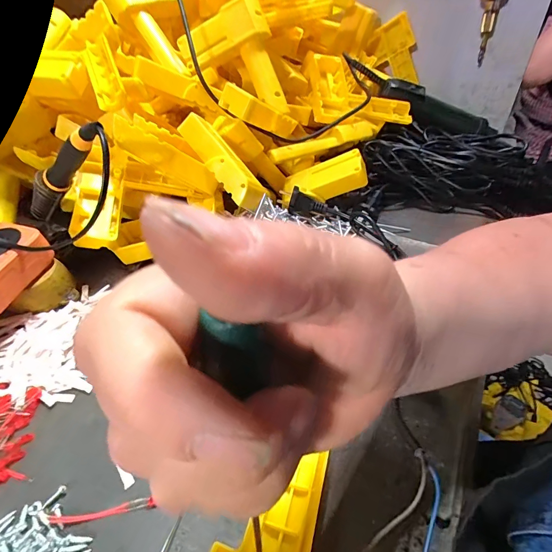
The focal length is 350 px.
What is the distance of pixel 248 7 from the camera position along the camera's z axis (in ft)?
1.393

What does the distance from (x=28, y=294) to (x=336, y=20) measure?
1.982 ft

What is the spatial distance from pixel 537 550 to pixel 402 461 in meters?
0.072

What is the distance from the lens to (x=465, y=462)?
21.4 centimetres

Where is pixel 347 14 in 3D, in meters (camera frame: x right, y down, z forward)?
(0.116, -0.425, 0.560)

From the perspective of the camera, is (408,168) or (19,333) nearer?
(19,333)

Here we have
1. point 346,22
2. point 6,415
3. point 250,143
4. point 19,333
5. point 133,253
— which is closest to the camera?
point 6,415

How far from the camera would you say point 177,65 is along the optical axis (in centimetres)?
45.5

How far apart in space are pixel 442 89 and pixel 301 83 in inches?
9.05

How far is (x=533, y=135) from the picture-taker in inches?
42.44

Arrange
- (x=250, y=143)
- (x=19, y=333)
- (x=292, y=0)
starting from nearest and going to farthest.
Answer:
(x=19, y=333) < (x=250, y=143) < (x=292, y=0)

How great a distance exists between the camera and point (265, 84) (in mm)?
451

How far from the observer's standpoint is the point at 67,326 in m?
0.313

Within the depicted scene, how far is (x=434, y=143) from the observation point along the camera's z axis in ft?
1.673

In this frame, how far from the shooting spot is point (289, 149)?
448 mm

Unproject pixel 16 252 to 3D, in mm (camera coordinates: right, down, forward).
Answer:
(-227, -20, 301)

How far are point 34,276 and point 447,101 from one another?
0.634 m

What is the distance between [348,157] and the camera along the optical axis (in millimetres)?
430

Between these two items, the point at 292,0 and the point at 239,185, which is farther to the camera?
the point at 292,0

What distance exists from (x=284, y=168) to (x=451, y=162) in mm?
238

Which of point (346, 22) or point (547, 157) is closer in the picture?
point (346, 22)

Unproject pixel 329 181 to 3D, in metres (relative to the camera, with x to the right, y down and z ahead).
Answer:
(0.067, -0.120, 0.436)

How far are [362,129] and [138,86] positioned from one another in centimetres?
28.9
